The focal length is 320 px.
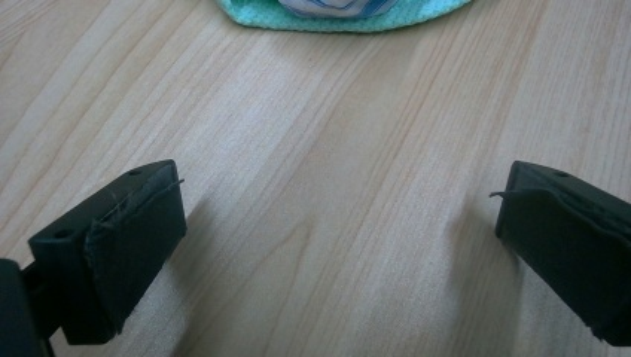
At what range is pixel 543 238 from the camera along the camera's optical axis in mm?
71

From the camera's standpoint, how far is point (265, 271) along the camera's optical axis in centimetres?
9.3

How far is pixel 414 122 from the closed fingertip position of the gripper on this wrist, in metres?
0.032

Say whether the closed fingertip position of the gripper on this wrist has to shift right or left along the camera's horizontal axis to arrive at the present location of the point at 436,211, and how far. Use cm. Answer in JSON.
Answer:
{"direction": "right", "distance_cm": 2.8}

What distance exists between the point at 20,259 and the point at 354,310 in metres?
0.097

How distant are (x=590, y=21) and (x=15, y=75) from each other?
22.4 cm

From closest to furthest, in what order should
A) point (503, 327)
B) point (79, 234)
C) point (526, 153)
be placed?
point (79, 234)
point (503, 327)
point (526, 153)

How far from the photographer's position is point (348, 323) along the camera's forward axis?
88 millimetres

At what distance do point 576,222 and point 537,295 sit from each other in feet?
0.130

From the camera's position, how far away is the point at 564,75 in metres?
0.121

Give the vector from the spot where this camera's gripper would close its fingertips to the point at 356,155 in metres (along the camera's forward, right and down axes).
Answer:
(-0.005, 0.004, -0.010)

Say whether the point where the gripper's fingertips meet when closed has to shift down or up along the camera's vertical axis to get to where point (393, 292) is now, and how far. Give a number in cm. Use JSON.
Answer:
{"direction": "down", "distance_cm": 3.0}

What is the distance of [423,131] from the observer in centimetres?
11.0

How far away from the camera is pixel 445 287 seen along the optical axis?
0.092 metres

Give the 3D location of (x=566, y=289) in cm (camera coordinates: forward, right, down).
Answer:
(6.8, 5.3, 2.3)

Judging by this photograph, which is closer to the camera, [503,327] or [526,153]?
[503,327]

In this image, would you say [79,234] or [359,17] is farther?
[359,17]

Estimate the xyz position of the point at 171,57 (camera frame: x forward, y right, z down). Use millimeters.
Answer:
(121, -54, -46)

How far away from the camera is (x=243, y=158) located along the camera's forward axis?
10.6 cm

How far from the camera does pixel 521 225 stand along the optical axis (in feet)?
0.254

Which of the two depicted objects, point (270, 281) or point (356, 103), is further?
point (356, 103)

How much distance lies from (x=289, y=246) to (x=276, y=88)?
0.057 metres

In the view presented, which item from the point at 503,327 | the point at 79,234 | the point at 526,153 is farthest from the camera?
the point at 526,153

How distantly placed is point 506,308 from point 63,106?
0.157 metres

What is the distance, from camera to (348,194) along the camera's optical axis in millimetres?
102

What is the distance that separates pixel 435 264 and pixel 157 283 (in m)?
0.080

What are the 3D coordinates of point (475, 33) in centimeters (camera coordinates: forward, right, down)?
(12.8, 6.4, -5.8)
